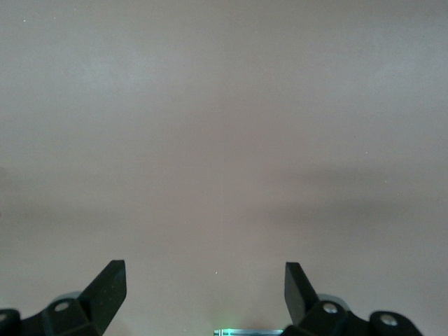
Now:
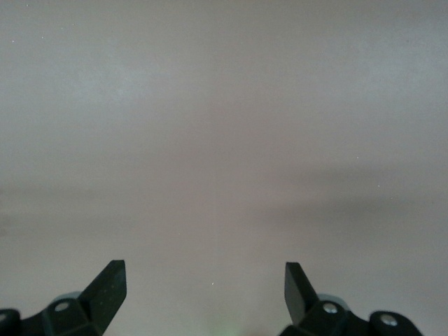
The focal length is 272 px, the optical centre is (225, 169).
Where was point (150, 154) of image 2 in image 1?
[160, 141]
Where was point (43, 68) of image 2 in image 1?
[54, 49]
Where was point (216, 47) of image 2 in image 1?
[231, 35]
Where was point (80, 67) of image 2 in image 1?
[92, 50]
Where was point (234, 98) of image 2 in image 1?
[247, 87]
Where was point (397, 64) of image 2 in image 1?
[411, 60]
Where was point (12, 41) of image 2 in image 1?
[24, 20]
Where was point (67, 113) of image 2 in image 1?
[77, 97]
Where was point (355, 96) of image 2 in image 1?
[368, 90]
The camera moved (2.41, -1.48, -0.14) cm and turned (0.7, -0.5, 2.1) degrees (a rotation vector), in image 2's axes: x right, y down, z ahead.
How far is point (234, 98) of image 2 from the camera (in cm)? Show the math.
Match in image 1: (247, 87)
Lens distortion: small
With the camera's turn undone = (247, 87) rotated by (-0.7, 0.5, -2.1) degrees = (246, 90)
Shift in x = 246 - 234 = 12 px
Pixels from centre = 246 - 225 = 21 px
Depth = (focal length * move right - pixels from centre * move ahead) / shift = (272 * 2.41 - 21 * (-0.14)) / 12 = (655.52 - (-2.94)) / 12 = 658.46 / 12 = 54.9 cm
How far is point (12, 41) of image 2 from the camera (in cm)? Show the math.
Match in image 1: (24, 20)
Lens distortion: small
With the camera's turn undone = (24, 20) rotated by (-0.7, 0.5, -2.1) degrees = (24, 33)
Shift in x = 24 - 12 = 12 px
Pixels from centre = 24 - 225 = -201 px
Depth = (focal length * move right - pixels from centre * move ahead) / shift = (272 * 2.41 - (-201) * (-0.14)) / 12 = (655.52 - 28.14) / 12 = 627.38 / 12 = 52.3 cm
